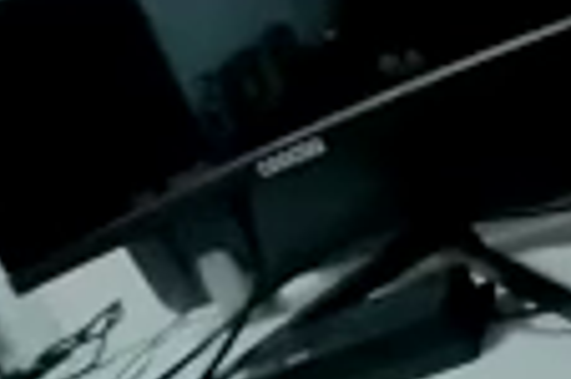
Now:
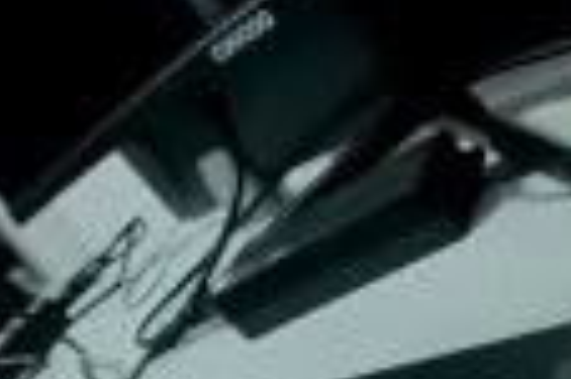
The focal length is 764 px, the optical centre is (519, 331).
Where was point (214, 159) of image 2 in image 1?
[215, 258]
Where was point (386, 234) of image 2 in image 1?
[404, 351]
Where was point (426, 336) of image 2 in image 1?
out of view
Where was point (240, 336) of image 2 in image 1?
out of view
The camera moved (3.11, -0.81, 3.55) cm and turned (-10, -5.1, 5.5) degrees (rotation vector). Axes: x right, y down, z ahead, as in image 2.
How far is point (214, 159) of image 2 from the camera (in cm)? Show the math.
In image 1: (215, 258)
Lens distortion: too large to triangulate
Estimated depth ≈ 51.7 cm
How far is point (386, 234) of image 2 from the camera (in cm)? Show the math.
In image 1: (404, 351)
Lens distortion: small
Without the rotation = (404, 351) rotated by (10, 5.1, -5.5) degrees = (468, 225)
Shift in x = 468 - 386 = 82 px
Pixels from centre = 468 - 519 = -51 px
Depth = (focal length * move right - pixels from centre * move ahead) / shift = (764 * 3.11 - (-51) * 3.55) / 82 = (2376.04 - (-181.05)) / 82 = 2557.09 / 82 = 31.2 cm
